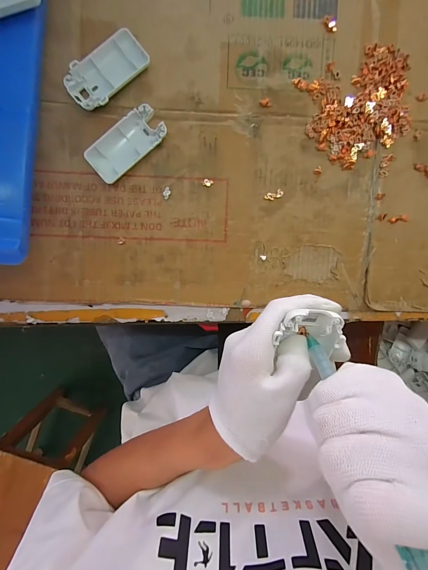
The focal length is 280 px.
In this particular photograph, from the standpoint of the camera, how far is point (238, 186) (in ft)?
1.155

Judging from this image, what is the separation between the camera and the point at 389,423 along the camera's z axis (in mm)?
146

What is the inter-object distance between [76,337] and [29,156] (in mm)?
901

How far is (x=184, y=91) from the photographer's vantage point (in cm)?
33.9

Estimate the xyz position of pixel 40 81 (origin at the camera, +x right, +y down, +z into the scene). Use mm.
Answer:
(-195, -228, 319)

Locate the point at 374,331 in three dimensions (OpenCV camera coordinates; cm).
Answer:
(30.7, 8.9, 54.3)

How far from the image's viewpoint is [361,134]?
34.3 cm

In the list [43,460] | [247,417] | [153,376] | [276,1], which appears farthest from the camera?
[43,460]

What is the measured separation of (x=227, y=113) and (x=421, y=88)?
23.6cm

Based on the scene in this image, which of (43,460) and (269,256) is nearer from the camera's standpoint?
(269,256)

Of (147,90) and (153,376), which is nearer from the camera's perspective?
(147,90)

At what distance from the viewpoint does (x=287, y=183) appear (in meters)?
0.352

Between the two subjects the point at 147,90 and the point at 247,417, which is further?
the point at 147,90

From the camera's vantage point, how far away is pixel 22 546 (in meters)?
0.239

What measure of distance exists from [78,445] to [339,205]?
982 mm

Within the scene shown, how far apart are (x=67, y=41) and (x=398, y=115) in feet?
1.299

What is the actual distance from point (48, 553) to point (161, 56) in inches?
19.55

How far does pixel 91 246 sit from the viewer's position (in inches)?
13.93

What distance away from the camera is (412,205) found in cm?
35.5

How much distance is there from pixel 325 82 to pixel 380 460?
0.386 m

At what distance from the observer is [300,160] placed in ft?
1.143

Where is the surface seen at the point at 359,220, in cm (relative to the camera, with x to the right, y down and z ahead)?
(18.3, -8.1, 35.8)

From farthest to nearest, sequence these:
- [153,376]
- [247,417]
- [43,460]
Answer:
[43,460]
[153,376]
[247,417]
